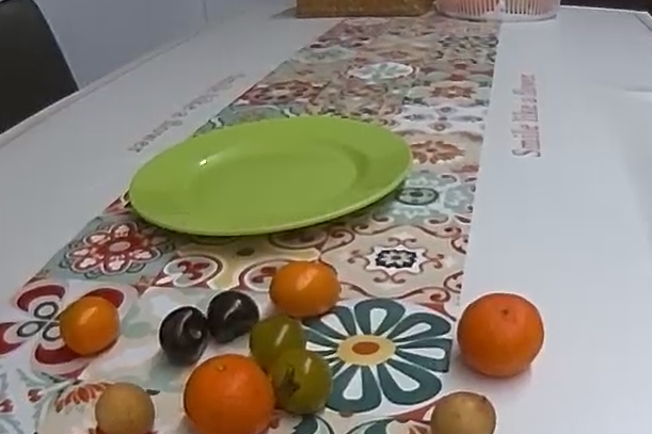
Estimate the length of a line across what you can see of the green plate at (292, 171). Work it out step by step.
True span ≈ 21.6 cm
Edge pixels: (129, 197), (410, 154)
Apparent span = √((410 − 129)² + (197 − 154)²) = 284 px
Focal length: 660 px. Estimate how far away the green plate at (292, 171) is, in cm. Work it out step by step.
Depth = focal length × true span ÷ apparent span = 660 × 21.6 ÷ 284 = 50.2 cm
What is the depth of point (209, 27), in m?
1.199
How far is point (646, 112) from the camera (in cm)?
65.8
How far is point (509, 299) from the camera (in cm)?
30.7
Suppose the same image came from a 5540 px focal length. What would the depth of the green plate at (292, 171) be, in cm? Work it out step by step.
Depth = focal length × true span ÷ apparent span = 5540 × 21.6 ÷ 284 = 421.4 cm
